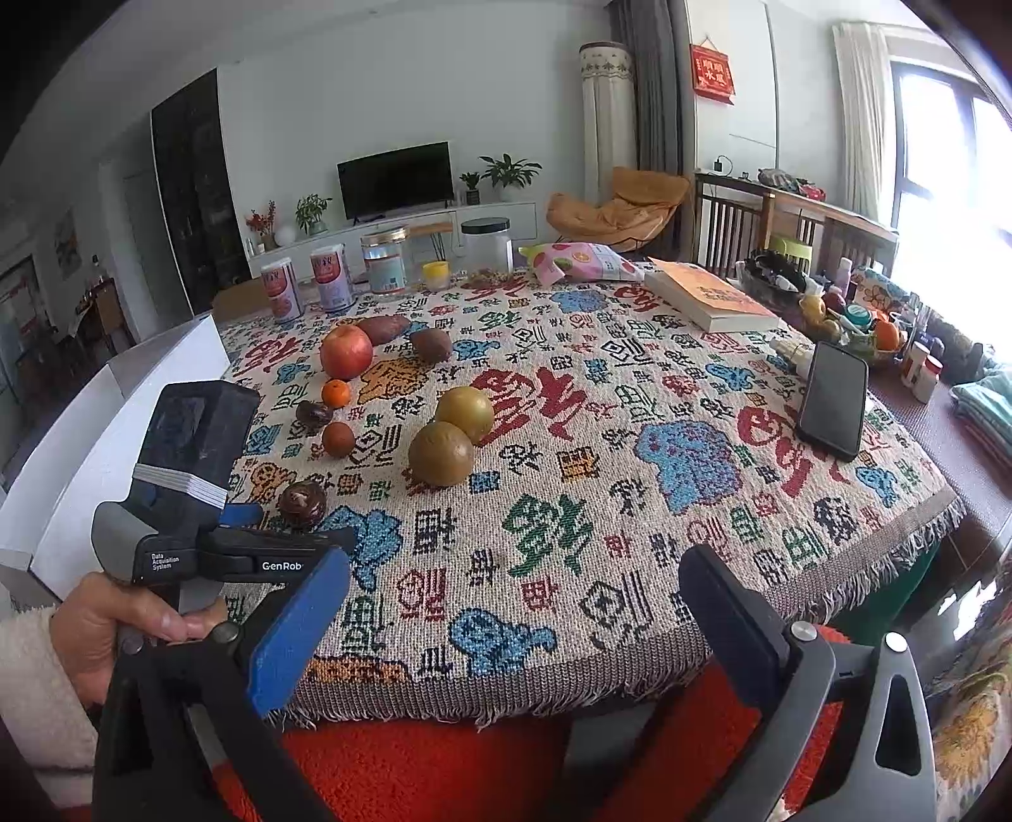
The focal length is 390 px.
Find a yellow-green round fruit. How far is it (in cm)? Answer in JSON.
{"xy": [465, 406], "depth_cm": 30.5}
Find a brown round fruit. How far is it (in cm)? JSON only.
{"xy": [441, 454], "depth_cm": 26.9}
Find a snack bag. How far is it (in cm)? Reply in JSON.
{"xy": [577, 261], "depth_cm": 60.3}
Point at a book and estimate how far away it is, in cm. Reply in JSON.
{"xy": [701, 295], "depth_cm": 48.5}
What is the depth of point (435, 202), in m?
2.545
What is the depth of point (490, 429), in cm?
32.4
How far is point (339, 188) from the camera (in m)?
2.351
